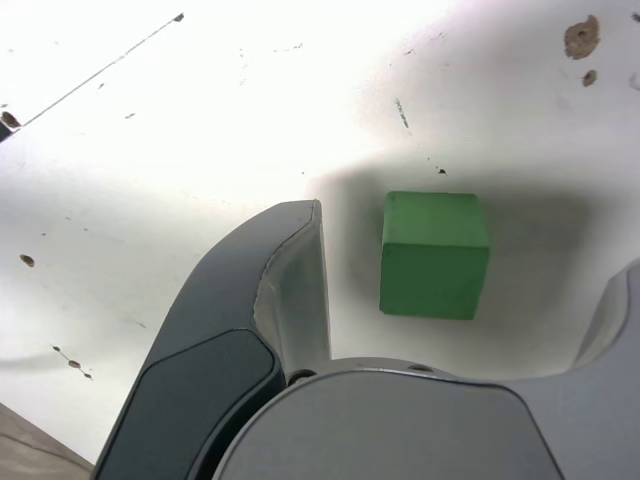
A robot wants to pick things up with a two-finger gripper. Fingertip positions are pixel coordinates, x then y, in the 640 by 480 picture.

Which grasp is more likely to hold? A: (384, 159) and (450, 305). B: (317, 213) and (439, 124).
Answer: A

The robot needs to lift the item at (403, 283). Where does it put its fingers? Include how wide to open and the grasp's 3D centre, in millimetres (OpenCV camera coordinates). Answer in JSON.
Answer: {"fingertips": [[359, 236], [496, 246]], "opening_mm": 62, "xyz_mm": [50, 0, 180]}

